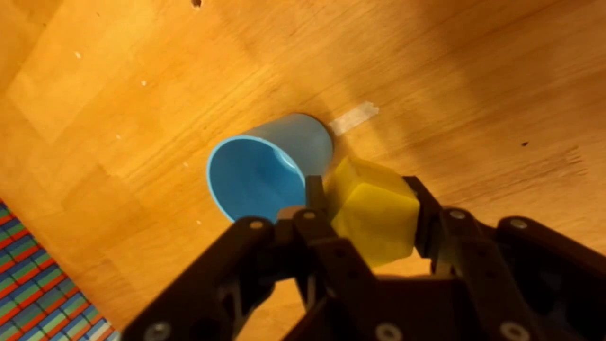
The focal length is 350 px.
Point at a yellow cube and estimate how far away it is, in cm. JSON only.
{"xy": [373, 202], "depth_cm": 14.1}
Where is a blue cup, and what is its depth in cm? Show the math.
Location: (262, 161)
Edges: (212, 195), (332, 147)
Apparent size = √((332 - 212)² + (195 - 147)²) = 129 px
Physical size ≈ 10.0 cm
Distance from the camera = focal length × physical size / apparent size = 350 × 10.0 / 129 = 27.1 cm
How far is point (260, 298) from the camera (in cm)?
11.6
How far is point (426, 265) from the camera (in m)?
0.31
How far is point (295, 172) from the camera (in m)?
0.31
